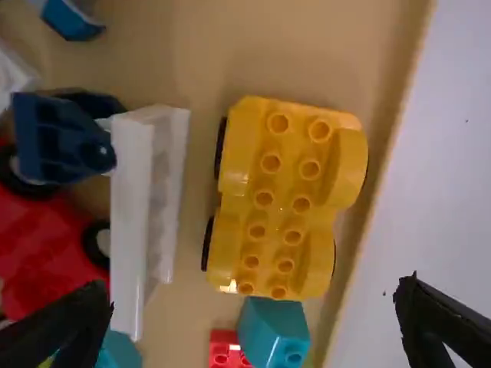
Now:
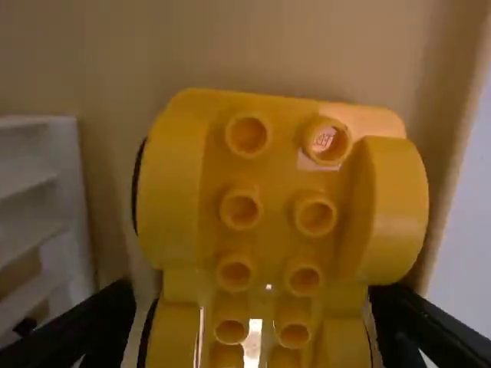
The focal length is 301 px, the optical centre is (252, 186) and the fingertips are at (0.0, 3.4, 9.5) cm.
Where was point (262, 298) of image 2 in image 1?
[276, 216]
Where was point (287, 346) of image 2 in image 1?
[288, 243]
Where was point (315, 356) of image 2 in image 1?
[303, 252]
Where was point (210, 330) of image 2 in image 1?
[245, 232]
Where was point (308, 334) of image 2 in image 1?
[300, 237]
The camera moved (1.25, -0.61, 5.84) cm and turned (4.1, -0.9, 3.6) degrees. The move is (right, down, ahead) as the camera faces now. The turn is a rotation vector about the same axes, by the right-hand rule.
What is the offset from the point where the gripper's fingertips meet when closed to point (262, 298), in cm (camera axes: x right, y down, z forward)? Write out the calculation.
Match in image 1: (276, 216)
Lens distortion: small
With the camera's turn undone = (276, 216) rotated by (-4.1, 0.9, -3.6) degrees = (284, 236)
Disparity in y = 236 - 298 = -62 px
Pixels from centre = 236 - 186 = 50 px
Depth = (focal length × move down - pixels from centre × move ahead) / disparity = (301 × (-0.61) - 50 × 5.84) / (-62) = (-183.61 - 292) / (-62) = -475.61 / (-62) = 7.7 cm
Right of the camera = (x - centre x) × depth / focal length = (262 - 252) × 7.7 / 301 = 0.3 cm
Down from the camera = (y - centre y) × depth / focal length = (298 - 186) × 7.7 / 301 = 2.9 cm
Offset = (right, down, depth) - fingertips = (0.3, 2.9, 7.7) - (0.0, 3.4, 9.5) = (0.3, -0.5, -1.8) cm
Between the fingers? maybe
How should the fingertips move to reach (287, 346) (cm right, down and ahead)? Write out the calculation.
Match in image 1: (288, 243)
Lens distortion: small
With the camera's turn undone = (288, 243) rotated by (-4.1, 0.9, -3.6) degrees = (298, 263)
Disparity in y = 263 - 346 = -83 px
Pixels from centre = 263 - 186 = 77 px
Depth = (focal length × move down - pixels from centre × move ahead) / disparity = (301 × (-0.61) - 77 × 5.84) / (-83) = (-183.61 - 449.68) / (-83) = -633.29 / (-83) = 7.6 cm
Right of the camera = (x - centre x) × depth / focal length = (287 - 252) × 7.6 / 301 = 0.9 cm
Down from the camera = (y - centre y) × depth / focal length = (346 - 186) × 7.6 / 301 = 4.0 cm
Offset = (right, down, depth) - fingertips = (0.9, 4.0, 7.6) - (0.0, 3.4, 9.5) = (0.9, 0.6, -1.9) cm
Between the fingers? yes
